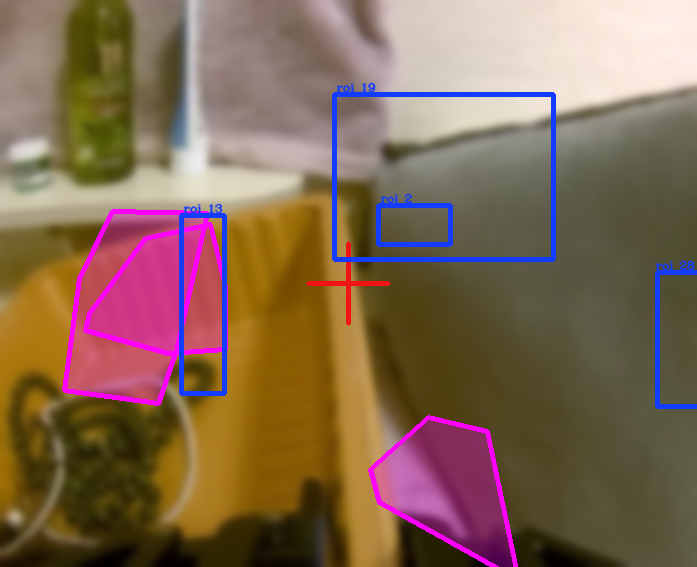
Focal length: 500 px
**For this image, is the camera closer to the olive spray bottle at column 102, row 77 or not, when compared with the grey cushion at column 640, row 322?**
No.

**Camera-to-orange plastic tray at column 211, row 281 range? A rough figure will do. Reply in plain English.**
Roughly 303mm.

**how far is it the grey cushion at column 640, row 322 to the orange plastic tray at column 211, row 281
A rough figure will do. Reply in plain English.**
Around 231mm, point to point.

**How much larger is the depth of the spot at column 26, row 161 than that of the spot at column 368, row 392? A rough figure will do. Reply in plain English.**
Estimated 182mm.

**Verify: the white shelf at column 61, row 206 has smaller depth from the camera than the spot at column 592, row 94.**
Yes.

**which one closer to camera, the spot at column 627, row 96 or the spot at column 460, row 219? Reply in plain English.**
Should be the spot at column 460, row 219.

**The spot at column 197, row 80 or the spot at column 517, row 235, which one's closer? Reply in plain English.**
The spot at column 517, row 235, by the look of it.

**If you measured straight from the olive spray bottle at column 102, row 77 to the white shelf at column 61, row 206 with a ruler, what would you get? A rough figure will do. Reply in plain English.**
About 89mm apart.

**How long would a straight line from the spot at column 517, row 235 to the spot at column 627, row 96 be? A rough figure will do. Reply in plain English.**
I'd say 327mm.

